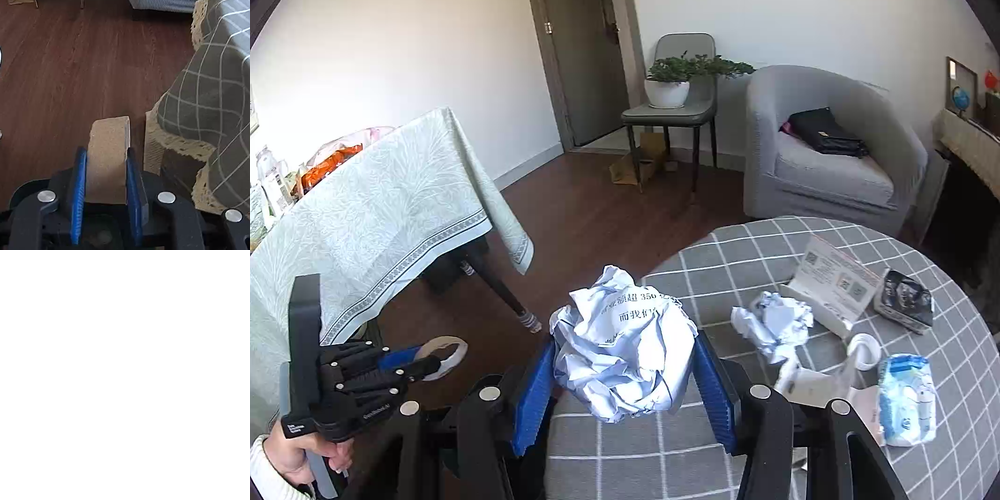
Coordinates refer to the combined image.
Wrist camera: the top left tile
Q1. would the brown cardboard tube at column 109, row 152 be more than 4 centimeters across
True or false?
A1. false

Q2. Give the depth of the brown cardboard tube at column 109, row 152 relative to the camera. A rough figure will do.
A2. I'd estimate 5 inches.

